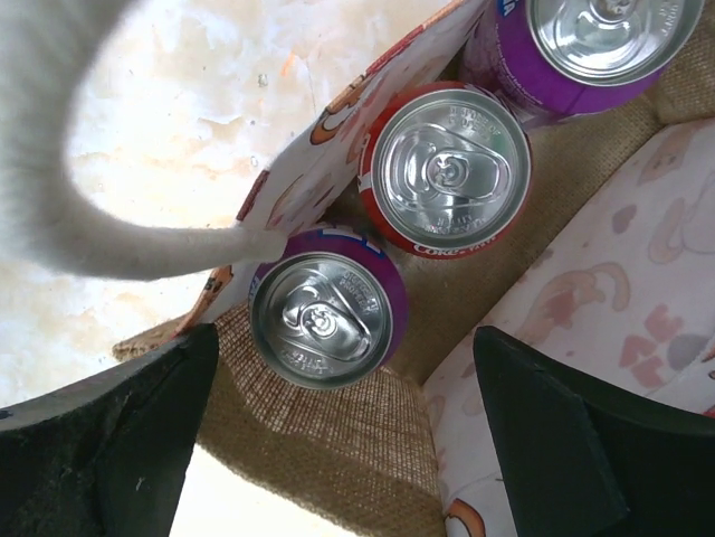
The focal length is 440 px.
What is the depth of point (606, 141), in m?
0.24
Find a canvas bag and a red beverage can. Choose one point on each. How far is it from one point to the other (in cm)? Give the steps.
Canvas bag: pixel (349, 452), depth: about 15.8 cm
Red beverage can: pixel (445, 162), depth: about 14.6 cm
Difference in the image plane: about 10.7 cm
Depth difference = 15.8 - 14.6 = 1.2 cm
Total distance = sqrt(difference in the image plane^2 + depth difference^2) = sqrt(10.7^2 + 1.2^2) = 10.8 cm
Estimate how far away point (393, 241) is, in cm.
16.2
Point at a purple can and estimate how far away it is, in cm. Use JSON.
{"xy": [562, 60], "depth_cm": 14.3}
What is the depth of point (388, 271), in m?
0.16
